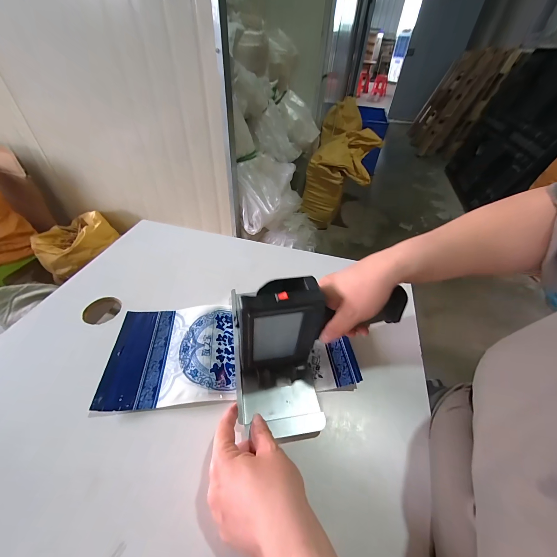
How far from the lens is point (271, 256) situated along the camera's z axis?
558 millimetres

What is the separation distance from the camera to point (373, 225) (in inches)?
73.01

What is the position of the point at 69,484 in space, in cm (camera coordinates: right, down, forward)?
(-21.6, 21.3, 26.4)

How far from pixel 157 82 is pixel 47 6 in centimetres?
35.2

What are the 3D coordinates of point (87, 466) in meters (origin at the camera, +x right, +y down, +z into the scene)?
(-0.207, 0.204, 0.276)

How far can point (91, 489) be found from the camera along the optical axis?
0.26 m

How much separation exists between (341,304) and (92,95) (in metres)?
1.33

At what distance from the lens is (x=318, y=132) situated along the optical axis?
5.023 feet

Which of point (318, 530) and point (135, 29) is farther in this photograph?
point (135, 29)

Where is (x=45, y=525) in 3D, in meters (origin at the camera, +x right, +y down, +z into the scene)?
(-0.217, 0.230, 0.237)

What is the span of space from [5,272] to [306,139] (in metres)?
1.79

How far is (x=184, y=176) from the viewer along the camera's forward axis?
1.11m

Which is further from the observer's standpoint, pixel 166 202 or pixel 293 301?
pixel 166 202

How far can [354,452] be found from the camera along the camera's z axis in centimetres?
29.4

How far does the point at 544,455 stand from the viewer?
0.517 ft

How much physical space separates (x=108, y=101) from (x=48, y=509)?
131.4 centimetres

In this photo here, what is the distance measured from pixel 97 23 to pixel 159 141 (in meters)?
0.36

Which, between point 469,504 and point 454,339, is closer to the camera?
point 469,504

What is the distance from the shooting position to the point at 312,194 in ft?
5.51

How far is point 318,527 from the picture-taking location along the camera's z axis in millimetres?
190

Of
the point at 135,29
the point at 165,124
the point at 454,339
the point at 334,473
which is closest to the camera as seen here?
the point at 334,473

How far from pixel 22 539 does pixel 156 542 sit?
12.0 centimetres

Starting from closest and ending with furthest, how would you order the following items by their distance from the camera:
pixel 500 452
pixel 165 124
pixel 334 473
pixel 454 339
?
pixel 500 452 → pixel 334 473 → pixel 165 124 → pixel 454 339
